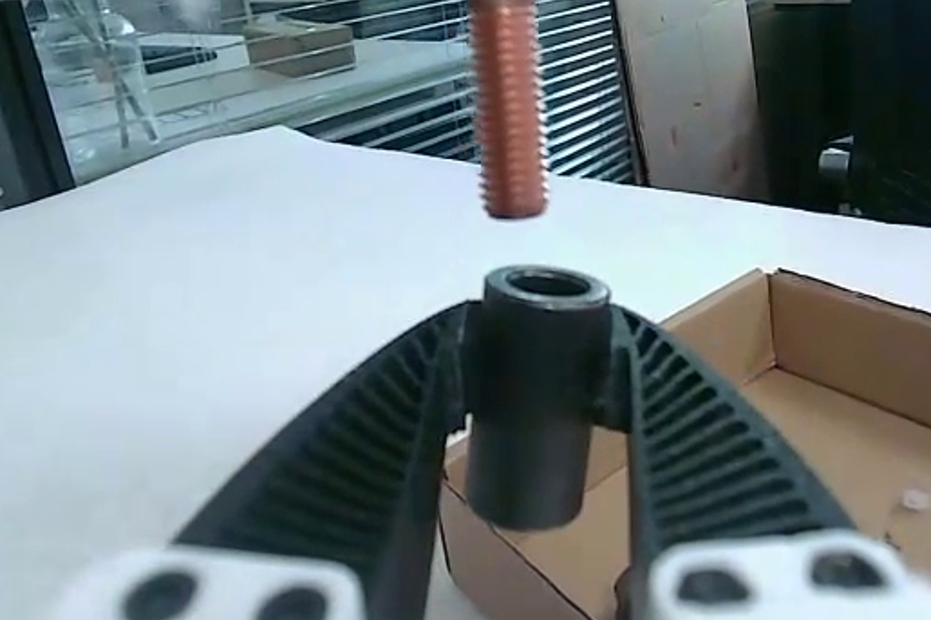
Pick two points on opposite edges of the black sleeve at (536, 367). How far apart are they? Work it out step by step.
True span ≈ 4.2 cm
Edge pixels: (525, 530), (543, 267)
Span in pixels = √((543 - 525)² + (530 - 267)²) = 264 px
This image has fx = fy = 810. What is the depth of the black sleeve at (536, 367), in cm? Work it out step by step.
Depth = focal length × true span / span in pixels = 810 × 4.2 / 264 = 12.9 cm
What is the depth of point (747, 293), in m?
0.308
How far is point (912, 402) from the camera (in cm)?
28.1
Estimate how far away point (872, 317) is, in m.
0.286
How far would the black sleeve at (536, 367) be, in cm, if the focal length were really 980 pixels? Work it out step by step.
Depth = focal length × true span / span in pixels = 980 × 4.2 / 264 = 15.6 cm
